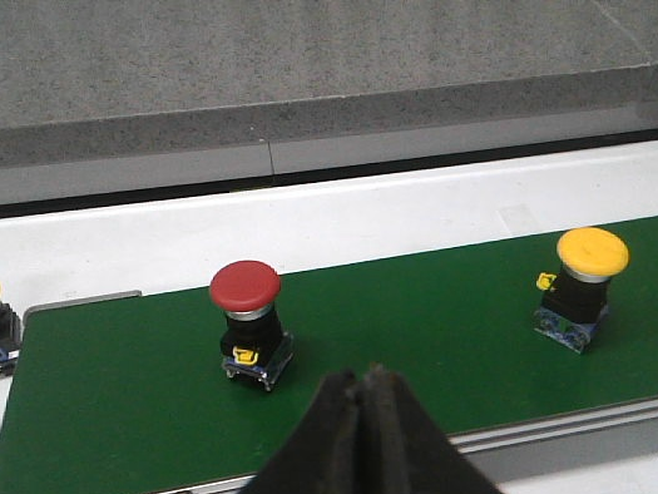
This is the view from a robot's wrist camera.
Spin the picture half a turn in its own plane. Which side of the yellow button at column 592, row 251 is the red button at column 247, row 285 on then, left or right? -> Right
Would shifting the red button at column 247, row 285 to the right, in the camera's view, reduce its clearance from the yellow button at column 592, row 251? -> Yes
